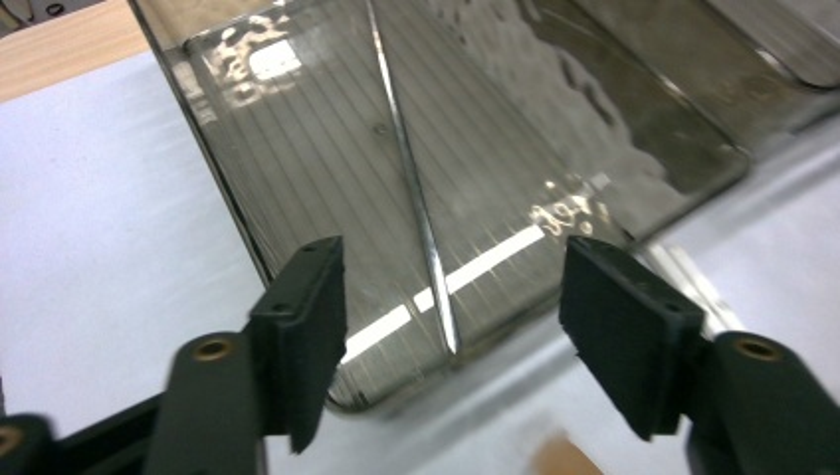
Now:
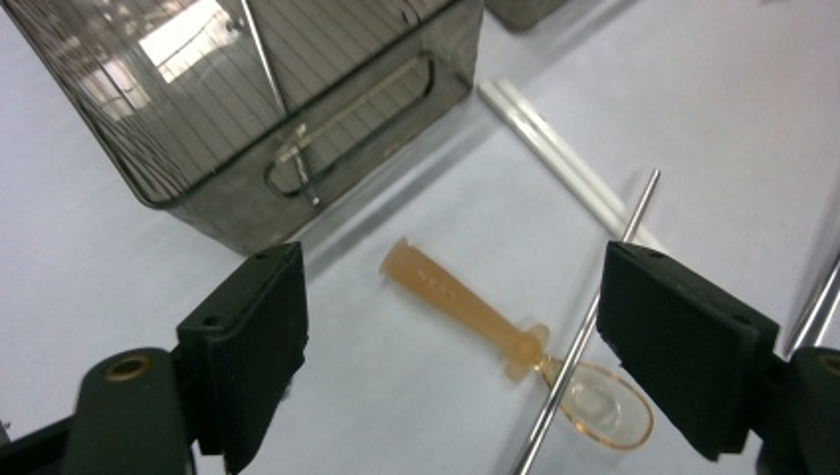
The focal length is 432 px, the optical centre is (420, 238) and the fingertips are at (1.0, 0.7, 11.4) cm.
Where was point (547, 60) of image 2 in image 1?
[725, 231]
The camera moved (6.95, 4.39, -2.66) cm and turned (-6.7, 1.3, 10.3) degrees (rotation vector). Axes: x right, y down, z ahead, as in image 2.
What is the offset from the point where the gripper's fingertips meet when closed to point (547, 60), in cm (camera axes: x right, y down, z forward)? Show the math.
In image 1: (725, 231)
Lens distortion: small
Corrected for the turn = (725, 231) rotated by (6.7, -1.3, -10.3) degrees = (705, 127)
Parallax in x = 705 - 547 = 158 px
Pixels from centre = 705 - 420 = 285 px
Depth = (focal length × move right - pixels from centre × move ahead) / parallax = (432 × 6.95 - 285 × (-2.66)) / 158 = (3002.4 - (-758.1)) / 158 = 3760.5 / 158 = 23.8 cm
Right of the camera = (x - centre x) × depth / focal length = (547 - 420) × 23.8 / 432 = 7.0 cm
Down from the camera = (y - centre y) × depth / focal length = (60 - 238) × 23.8 / 432 = -9.8 cm
Offset = (right, down, depth) - fingertips = (7.0, -9.8, 23.8) - (1.0, 0.7, 11.4) = (6.0, -10.5, 12.4) cm
Is that point where the fingertips would close? no
